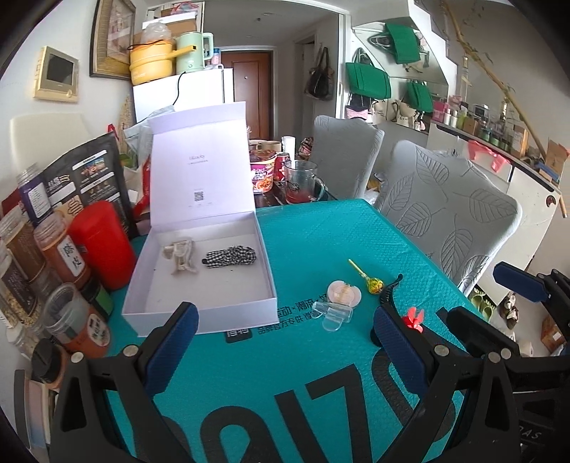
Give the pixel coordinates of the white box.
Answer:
[202, 308]

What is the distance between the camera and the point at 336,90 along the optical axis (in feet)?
5.273

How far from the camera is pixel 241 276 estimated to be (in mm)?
361

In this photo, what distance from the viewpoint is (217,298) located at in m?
0.324

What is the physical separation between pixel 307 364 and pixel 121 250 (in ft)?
1.163

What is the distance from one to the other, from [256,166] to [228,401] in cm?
53.5

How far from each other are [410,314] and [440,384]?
249 mm

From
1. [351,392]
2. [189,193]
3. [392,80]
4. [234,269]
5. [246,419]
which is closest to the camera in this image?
[246,419]

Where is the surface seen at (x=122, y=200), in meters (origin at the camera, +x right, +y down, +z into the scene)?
(-0.354, -0.088, 0.379)

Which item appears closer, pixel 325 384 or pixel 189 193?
pixel 325 384

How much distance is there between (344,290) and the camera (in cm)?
32.4

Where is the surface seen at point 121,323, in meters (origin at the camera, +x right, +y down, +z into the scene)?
(-0.266, 0.135, 0.266)

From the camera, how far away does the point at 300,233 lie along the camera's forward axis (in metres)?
0.454

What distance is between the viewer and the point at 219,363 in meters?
0.240

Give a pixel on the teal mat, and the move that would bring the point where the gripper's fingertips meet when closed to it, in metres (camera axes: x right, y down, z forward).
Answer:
[303, 242], offset (0.039, -0.031, 0.301)

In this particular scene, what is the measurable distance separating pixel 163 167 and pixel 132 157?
0.298m

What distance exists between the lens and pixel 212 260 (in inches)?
14.40

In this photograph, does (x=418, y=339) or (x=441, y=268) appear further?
(x=441, y=268)

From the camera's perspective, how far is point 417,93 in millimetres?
1562
